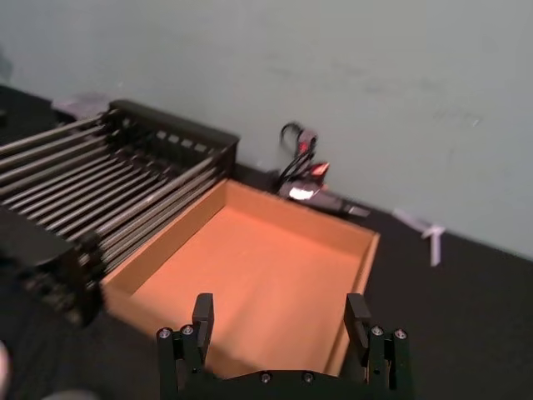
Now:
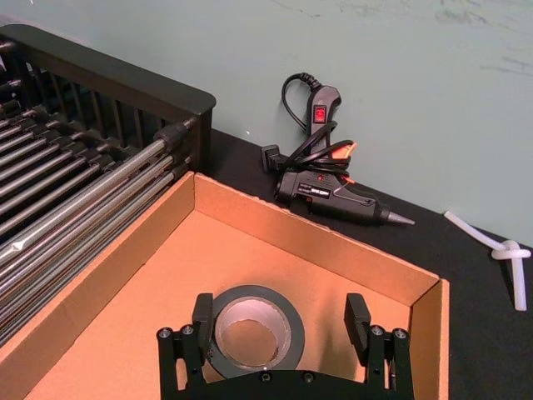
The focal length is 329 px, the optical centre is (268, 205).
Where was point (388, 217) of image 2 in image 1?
[349, 211]
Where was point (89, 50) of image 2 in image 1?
[164, 112]
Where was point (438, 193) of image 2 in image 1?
[386, 197]
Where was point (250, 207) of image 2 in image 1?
[259, 201]
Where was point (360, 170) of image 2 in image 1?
[334, 184]
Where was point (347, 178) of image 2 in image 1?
[323, 185]
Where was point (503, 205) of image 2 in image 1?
[427, 202]
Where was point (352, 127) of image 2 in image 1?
[328, 158]
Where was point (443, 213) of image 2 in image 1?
[391, 212]
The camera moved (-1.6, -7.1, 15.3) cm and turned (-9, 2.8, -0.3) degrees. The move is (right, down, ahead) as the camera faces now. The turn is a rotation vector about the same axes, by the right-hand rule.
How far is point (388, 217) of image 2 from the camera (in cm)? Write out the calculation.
Same point in image 1: (349, 211)
Lens distortion: small
Corrected for the turn = (349, 211) rotated by (9, -2.8, 0.3) degrees = (333, 160)
Shift in y = 160 - 217 = -57 px
Pixels from centre = 160 - 205 = -45 px
Depth = (focal length × move down - pixels from centre × move ahead) / shift = (329 × (-7.1) - (-45) × 15.3) / (-57) = (-2335.9 - (-688.5)) / (-57) = -1647.4 / (-57) = 28.9 cm
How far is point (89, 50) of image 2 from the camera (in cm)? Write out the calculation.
Same point in image 1: (164, 112)
Lens distortion: small
Corrected for the turn = (164, 112) rotated by (9, -2.8, 0.3) degrees = (140, 50)
Shift in x = 140 - 89 = 51 px
Pixels from centre = 140 - 268 = -128 px
Depth = (focal length × move right - pixels from centre × move ahead) / shift = (329 × (-1.6) - (-128) × 15.3) / 51 = (-526.4 - (-1958.4)) / 51 = 1432 / 51 = 28.1 cm
